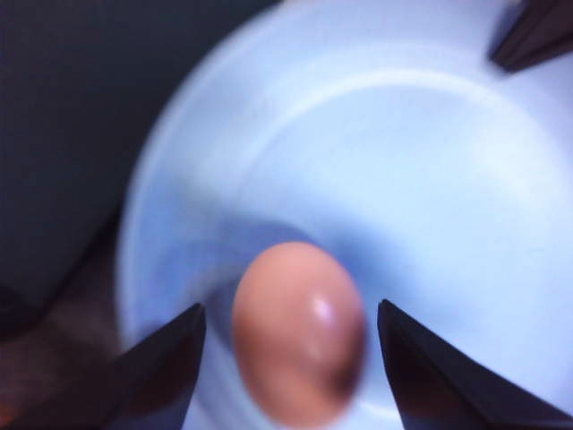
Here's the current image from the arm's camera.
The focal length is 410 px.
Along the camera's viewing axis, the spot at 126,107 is 0.201m out.
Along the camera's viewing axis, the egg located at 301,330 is 0.119m out.
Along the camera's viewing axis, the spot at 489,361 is 0.159m out.
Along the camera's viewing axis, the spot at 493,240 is 0.165m out.
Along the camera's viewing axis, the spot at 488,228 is 0.166m out.
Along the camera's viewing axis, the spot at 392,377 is 0.110m out.
